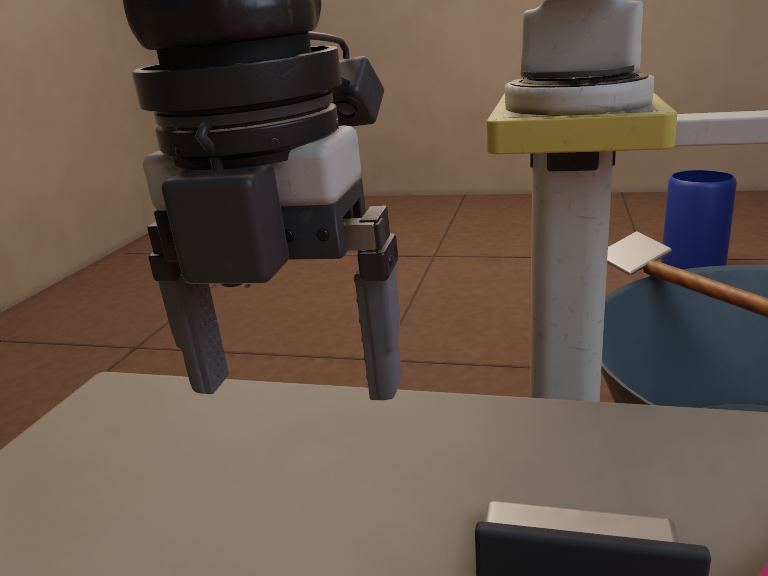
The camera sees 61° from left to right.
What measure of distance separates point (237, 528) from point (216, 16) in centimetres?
37.6

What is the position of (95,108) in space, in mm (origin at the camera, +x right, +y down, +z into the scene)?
(-1606, -999, 3642)

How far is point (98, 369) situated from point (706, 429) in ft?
7.619

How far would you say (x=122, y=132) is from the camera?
12.709 feet

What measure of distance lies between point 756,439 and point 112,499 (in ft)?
1.658

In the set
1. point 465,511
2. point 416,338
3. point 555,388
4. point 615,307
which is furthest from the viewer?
point 416,338

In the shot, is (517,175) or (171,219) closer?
(171,219)

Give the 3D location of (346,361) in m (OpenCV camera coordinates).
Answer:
(-0.134, 0.263, 2.342)

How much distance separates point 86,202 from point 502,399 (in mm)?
3507

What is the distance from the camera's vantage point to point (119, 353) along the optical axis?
2544mm

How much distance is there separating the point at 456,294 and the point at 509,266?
0.409 meters

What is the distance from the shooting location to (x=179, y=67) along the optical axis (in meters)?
0.206

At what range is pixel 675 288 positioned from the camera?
6.186 ft

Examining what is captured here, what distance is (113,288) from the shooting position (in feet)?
10.613

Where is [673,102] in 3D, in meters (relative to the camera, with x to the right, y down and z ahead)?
(1.733, -1.110, 3.916)

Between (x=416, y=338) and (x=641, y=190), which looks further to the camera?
(x=641, y=190)

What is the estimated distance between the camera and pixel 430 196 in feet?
14.630

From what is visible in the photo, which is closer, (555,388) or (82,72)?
(555,388)

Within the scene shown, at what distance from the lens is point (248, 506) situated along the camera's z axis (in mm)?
487

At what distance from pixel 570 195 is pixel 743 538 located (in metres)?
0.422

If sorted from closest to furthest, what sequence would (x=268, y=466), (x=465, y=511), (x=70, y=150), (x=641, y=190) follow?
(x=465, y=511) < (x=268, y=466) < (x=70, y=150) < (x=641, y=190)

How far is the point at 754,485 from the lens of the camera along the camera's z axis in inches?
18.38

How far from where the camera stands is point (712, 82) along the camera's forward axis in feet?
12.556
